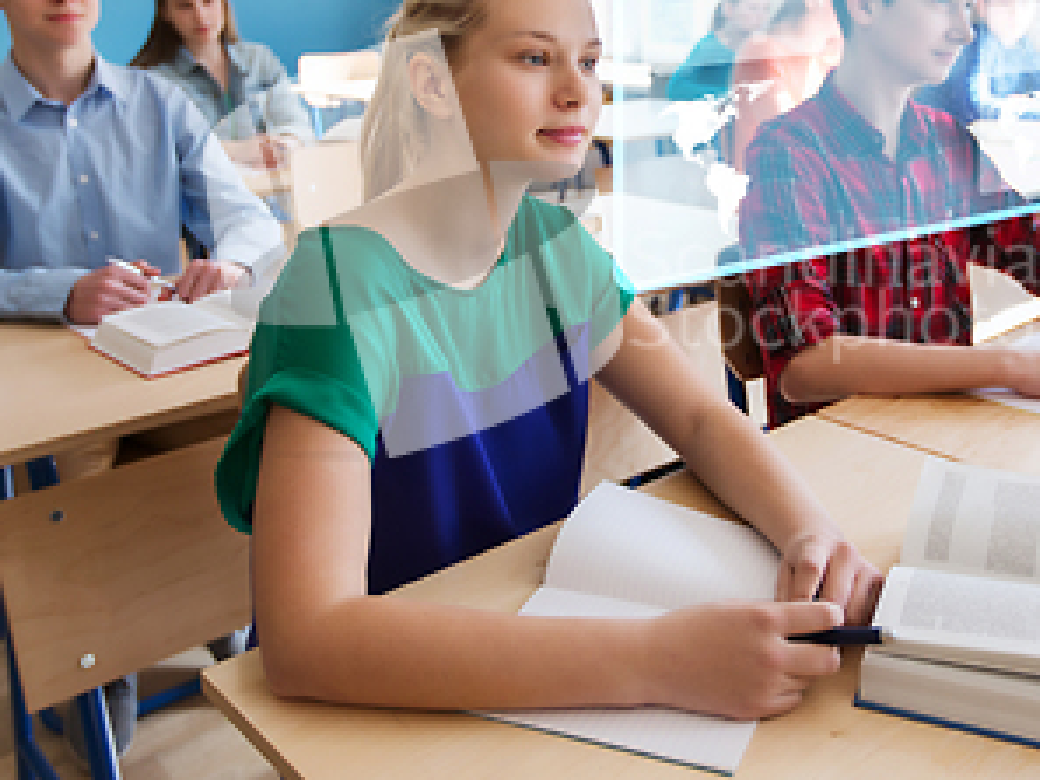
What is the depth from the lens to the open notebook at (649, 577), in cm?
70.3
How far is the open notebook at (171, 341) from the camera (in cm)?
121.4
